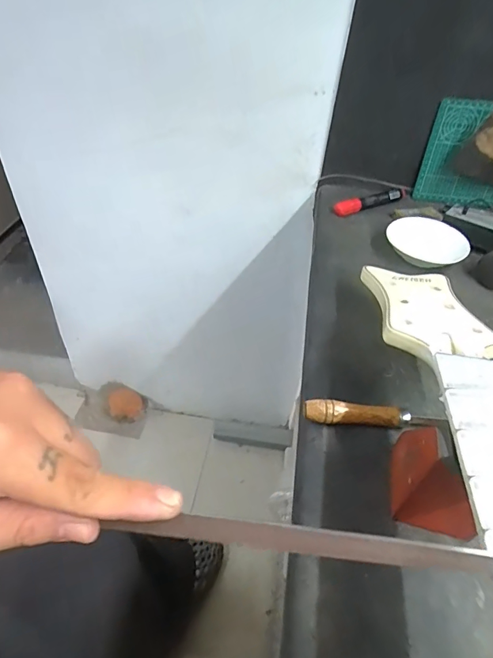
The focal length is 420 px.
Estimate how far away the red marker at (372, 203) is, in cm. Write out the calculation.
Opposite edges: (332, 212), (403, 191)
Actual size parallel to the image plane ≈ 11.6 cm
Apparent size = √((403 - 332)² + (212 - 191)²) = 74 px
Distance from the camera = focal length × actual size / apparent size = 420 × 11.6 / 74 = 65.8 cm
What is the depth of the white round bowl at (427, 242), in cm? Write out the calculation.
Opposite edges: (388, 242), (469, 242)
Actual size parallel to the image plane ≈ 10.9 cm
Apparent size = 469 - 388 = 81 px
Distance from the camera = focal length × actual size / apparent size = 420 × 10.9 / 81 = 56.5 cm
